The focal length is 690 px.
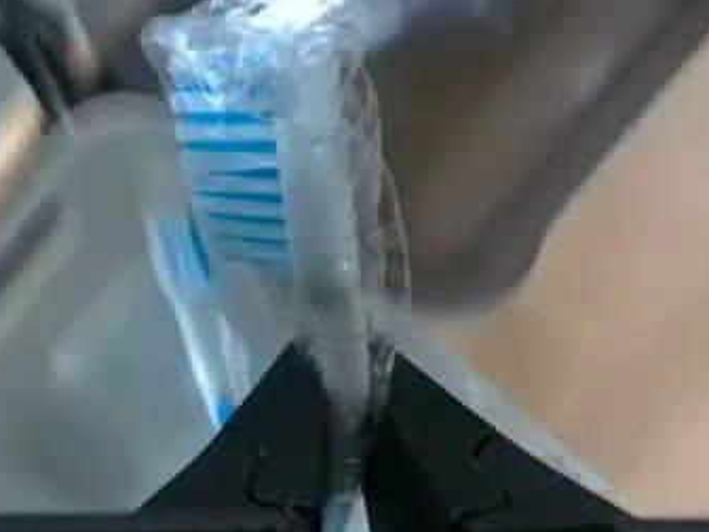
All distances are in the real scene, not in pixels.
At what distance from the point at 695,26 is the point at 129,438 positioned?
24.4 centimetres

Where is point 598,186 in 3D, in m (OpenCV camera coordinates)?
(0.082, -0.027, 0.242)

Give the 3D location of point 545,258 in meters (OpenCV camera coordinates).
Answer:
(0.064, -0.002, 0.242)

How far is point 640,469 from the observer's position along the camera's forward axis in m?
0.235

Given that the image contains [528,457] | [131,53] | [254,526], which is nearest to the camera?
[254,526]

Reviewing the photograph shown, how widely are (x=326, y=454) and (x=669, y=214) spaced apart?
20.2cm

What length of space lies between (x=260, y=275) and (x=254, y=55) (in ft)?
0.090

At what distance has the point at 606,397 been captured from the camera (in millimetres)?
237

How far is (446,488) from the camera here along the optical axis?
64mm

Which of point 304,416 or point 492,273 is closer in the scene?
point 304,416

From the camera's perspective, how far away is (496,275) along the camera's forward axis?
0.794 feet

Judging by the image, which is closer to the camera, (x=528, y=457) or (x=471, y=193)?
(x=528, y=457)

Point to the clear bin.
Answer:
[22,347]

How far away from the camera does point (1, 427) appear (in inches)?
9.29

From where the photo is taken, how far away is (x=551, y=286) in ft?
0.790

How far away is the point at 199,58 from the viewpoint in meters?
0.080

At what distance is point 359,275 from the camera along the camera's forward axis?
85 millimetres

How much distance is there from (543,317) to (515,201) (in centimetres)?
4.1
